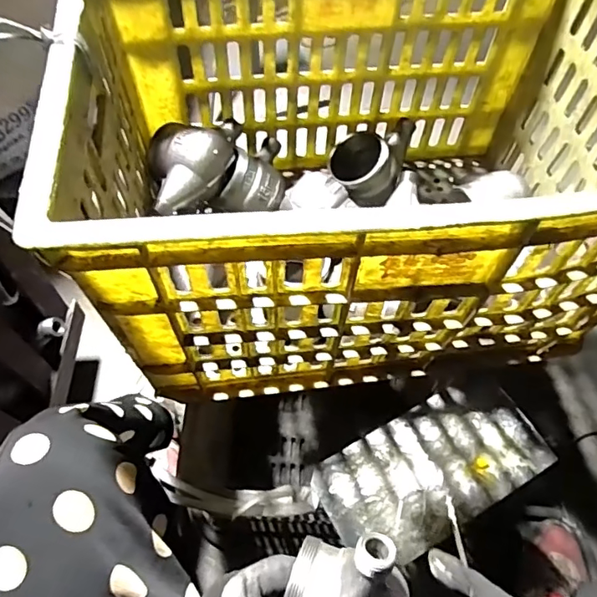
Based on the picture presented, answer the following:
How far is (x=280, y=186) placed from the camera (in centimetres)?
62.2

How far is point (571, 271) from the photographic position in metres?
0.394

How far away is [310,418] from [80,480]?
50.2 cm

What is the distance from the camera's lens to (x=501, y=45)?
598mm

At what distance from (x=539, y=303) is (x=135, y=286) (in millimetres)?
339

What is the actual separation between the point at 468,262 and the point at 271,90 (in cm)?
37.3

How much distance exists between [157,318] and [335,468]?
0.825ft

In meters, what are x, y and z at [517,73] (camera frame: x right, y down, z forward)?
(0.273, -0.280, 0.629)

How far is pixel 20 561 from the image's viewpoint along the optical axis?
318mm

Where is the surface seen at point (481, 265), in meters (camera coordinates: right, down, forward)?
(0.132, -0.024, 0.365)

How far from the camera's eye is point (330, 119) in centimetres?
66.6

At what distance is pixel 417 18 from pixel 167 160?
317 millimetres

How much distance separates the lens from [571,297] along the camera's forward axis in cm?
45.2

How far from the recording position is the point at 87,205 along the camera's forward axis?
1.205 ft

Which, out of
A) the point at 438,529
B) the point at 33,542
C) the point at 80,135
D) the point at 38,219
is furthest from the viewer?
the point at 438,529

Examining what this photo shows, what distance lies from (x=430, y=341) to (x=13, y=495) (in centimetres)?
36.7

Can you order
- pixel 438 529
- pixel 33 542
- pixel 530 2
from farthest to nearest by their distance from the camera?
1. pixel 530 2
2. pixel 438 529
3. pixel 33 542

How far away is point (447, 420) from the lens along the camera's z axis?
0.551 meters

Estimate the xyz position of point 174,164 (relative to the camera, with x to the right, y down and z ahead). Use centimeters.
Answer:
(-14.1, -15.2, 57.3)

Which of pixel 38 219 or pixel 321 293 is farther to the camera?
pixel 321 293

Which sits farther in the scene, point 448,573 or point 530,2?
point 530,2

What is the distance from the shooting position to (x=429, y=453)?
20.88 inches

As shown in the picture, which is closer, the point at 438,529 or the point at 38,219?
the point at 38,219
